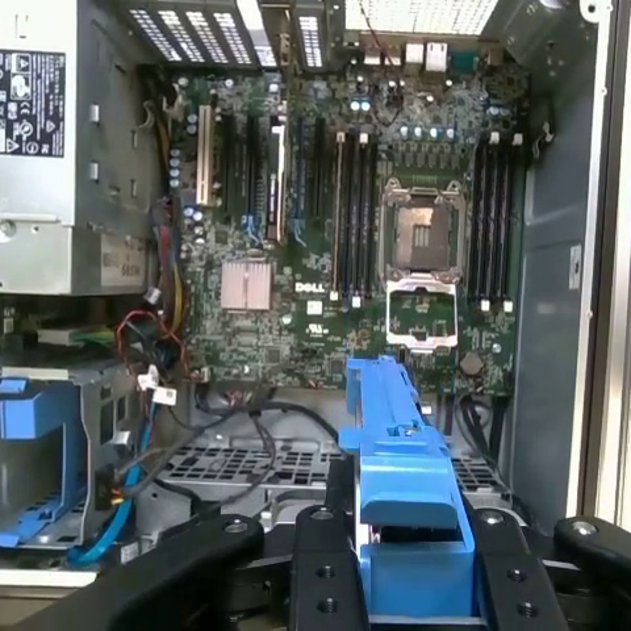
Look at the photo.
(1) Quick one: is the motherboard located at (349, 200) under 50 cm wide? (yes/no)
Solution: Yes.
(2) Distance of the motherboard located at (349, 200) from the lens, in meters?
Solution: 0.476 m.
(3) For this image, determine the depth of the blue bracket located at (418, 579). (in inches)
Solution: 3.9 in.
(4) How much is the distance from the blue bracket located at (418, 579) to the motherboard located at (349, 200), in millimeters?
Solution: 410 mm.
